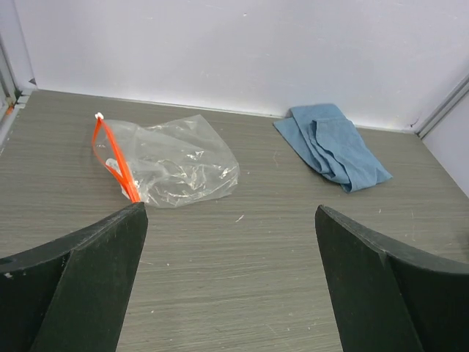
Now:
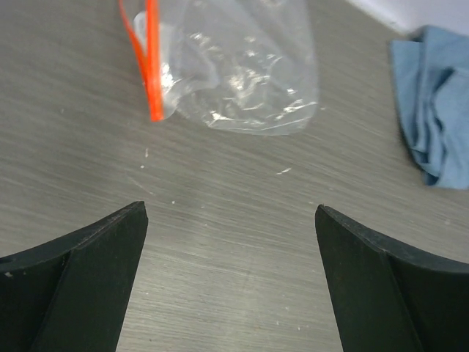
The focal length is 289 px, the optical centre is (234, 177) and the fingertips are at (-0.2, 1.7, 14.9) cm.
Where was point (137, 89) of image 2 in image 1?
[119, 202]
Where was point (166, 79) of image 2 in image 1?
[135, 182]
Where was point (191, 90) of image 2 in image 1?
[153, 183]
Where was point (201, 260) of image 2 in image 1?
[205, 299]
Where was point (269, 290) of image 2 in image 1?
[269, 305]
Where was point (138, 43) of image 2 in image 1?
[115, 171]
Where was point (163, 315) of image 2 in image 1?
out of view
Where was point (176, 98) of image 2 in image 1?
[146, 190]
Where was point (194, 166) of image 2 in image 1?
[174, 236]
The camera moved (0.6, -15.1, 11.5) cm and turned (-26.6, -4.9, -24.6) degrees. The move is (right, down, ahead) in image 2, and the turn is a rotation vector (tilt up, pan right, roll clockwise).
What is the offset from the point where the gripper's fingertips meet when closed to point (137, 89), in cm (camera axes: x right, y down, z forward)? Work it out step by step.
Match in image 1: (119, 202)
Lens distortion: small
Corrected for the turn = (119, 202) rotated by (26.6, 4.9, 24.6) degrees = (166, 17)
Disparity in y = 17 - 89 = -72 px
Pixels from centre = 17 - 177 = -160 px
Depth = (focal length * move down - pixels from centre * move ahead) / disparity = (289 * (-15.1) - (-160) * 11.5) / (-72) = (-4363.9 - (-1840)) / (-72) = -2523.9 / (-72) = 35.1 cm
Right of the camera: about -11.9 cm
Down from the camera: about -10.7 cm
From the fingertips = (right, down, depth) - fingertips = (-11.9, -10.7, 35.1) - (-0.2, 1.7, 14.9) = (-11.7, -12.4, 20.2) cm
Between the fingers? no
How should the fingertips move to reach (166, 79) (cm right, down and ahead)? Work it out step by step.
Match in image 1: (135, 182)
Lens distortion: small
Corrected for the turn = (135, 182) rotated by (26.6, 4.9, 24.6) degrees = (188, 1)
Disparity in y = 1 - 79 = -78 px
Pixels from centre = 1 - 177 = -176 px
Depth = (focal length * move down - pixels from centre * move ahead) / disparity = (289 * (-15.1) - (-176) * 11.5) / (-78) = (-4363.9 - (-2024)) / (-78) = -2339.9 / (-78) = 30.0 cm
Right of the camera = (x - centre x) * depth / focal length = (166 - 234) * 30.0 / 289 = -7.1 cm
Down from the camera = (y - centre y) * depth / focal length = (79 - 177) * 30.0 / 289 = -10.2 cm
From the fingertips = (right, down, depth) - fingertips = (-7.1, -10.2, 30.0) - (-0.2, 1.7, 14.9) = (-6.9, -11.9, 15.1) cm
Between the fingers? no
